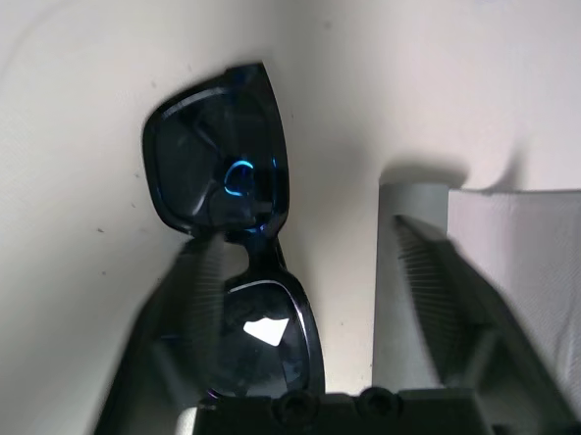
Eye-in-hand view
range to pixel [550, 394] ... 69 mm
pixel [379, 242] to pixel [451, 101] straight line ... 90 mm
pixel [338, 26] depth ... 188 mm
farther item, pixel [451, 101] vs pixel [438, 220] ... pixel [451, 101]
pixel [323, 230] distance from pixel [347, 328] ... 52 mm
